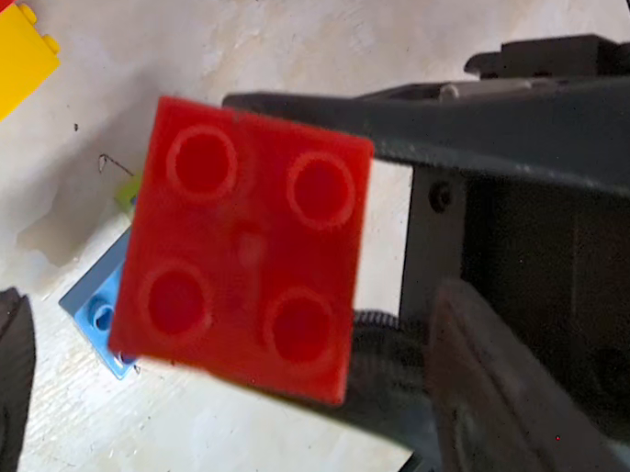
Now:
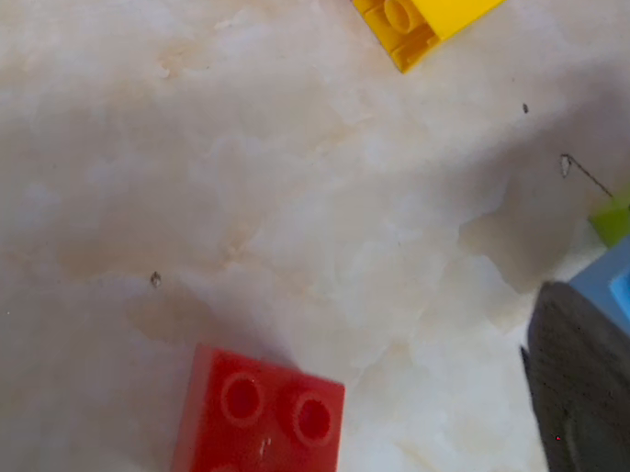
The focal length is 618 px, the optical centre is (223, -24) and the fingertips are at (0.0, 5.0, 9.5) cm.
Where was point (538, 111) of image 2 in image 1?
[86, 126]
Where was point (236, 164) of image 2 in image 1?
out of view
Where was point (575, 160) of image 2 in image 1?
[109, 157]
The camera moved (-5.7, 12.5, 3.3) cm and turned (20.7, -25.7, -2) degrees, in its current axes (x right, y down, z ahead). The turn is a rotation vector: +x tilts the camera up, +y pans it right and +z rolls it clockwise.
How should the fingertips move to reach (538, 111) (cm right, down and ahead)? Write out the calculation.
Same point in image 1: (86, 126)
Lens distortion: small
Corrected for the turn = (86, 126) rotated by (-20.7, 25.7, 2) degrees = (361, 401)
Parallax in y = 401 - 111 = 290 px
Pixels from centre = 401 - (-24) = 425 px
Depth = (focal length × move down - pixels from centre × move ahead) / parallax = (618 × 12.5 - 425 × 3.3) / 290 = (7725 - 1402.5) / 290 = 6322.5 / 290 = 21.8 cm
Right of the camera ≈ 11.1 cm
Down from the camera ≈ 4.5 cm
From the fingertips = (right, down, depth) - fingertips = (11.1, 4.5, 21.8) - (0.0, 5.0, 9.5) = (11.1, -0.5, 12.3) cm
Would closing now pinch that exact spot? no
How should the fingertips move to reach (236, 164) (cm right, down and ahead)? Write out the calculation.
Same point in image 1: out of view, so can't triangulate
Depth by eye ≈ 19.7 cm
Right of the camera ≈ 0.4 cm
Down from the camera ≈ 5.6 cm
From the fingertips = (right, down, depth) - fingertips = (0.4, 5.6, 19.7) - (0.0, 5.0, 9.5) = (0.4, 0.6, 10.2) cm
Would closing now pinch that exact spot? no
